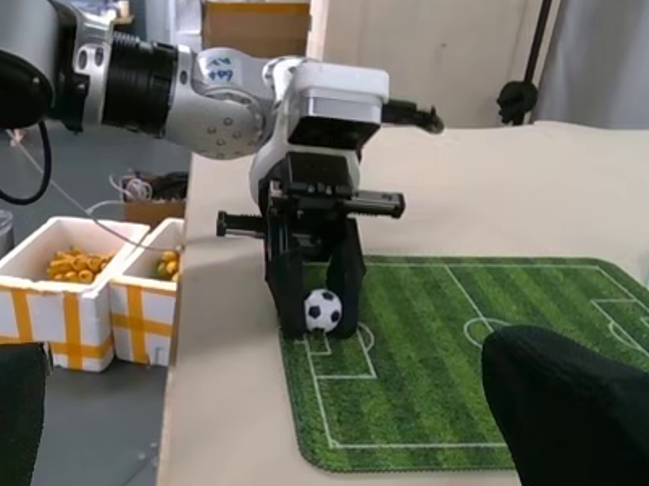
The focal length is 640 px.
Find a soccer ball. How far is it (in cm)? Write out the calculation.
Position in the image: (323, 310)
Edges: (323, 289), (323, 330)
Size in pixels = 330 - 289 = 41 px
Actual size: about 2.1 cm
Depth = focal length * actual size / size in pixels = 640 * 2.1 / 41 = 32.8 cm
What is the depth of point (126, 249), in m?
1.573
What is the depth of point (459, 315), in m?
0.363
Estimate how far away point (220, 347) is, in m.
0.330
